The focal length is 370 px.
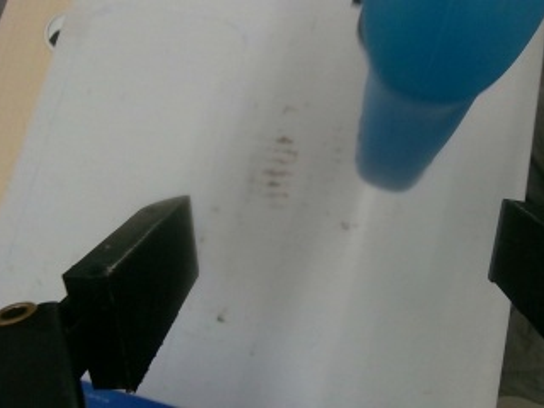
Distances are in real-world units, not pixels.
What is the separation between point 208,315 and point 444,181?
25.7cm

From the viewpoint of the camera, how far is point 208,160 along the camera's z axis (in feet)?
1.224

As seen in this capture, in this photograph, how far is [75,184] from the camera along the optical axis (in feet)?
1.267

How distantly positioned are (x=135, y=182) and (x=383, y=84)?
31.7cm

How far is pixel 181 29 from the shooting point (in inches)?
15.80

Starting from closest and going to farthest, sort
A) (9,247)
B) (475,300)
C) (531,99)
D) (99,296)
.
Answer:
(99,296)
(475,300)
(531,99)
(9,247)

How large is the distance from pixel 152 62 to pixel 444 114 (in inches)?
14.06

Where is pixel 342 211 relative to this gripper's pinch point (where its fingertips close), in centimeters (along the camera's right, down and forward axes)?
(4.8, 0.0, 23.6)

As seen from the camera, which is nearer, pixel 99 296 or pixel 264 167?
pixel 99 296

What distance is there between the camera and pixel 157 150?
0.382m

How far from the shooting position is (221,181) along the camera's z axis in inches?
14.48

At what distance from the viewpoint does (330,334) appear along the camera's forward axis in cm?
33.1

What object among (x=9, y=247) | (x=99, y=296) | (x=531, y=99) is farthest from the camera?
(x=9, y=247)

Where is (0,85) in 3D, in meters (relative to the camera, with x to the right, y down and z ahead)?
(-0.298, -0.131, 0.436)

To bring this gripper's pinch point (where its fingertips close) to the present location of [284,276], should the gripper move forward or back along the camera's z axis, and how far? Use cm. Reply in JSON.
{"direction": "forward", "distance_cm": 23.2}

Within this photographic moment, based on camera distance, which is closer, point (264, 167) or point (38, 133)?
point (264, 167)

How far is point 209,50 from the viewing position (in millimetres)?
393

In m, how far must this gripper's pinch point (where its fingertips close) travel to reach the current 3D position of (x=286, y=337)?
0.250

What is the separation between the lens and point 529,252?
0.080 meters

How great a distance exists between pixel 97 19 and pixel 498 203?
1.498 ft

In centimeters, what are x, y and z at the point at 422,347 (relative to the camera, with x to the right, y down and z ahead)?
(13.5, 12.9, 31.9)

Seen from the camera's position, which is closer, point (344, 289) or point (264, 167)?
point (344, 289)

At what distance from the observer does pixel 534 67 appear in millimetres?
348

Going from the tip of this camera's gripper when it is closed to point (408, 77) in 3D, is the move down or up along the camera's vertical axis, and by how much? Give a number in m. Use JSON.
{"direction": "up", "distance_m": 0.043}

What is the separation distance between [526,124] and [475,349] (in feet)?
0.725

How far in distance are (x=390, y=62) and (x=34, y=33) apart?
0.479m

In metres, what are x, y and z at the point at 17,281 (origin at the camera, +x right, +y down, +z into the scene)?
(-0.243, 0.074, 0.376)
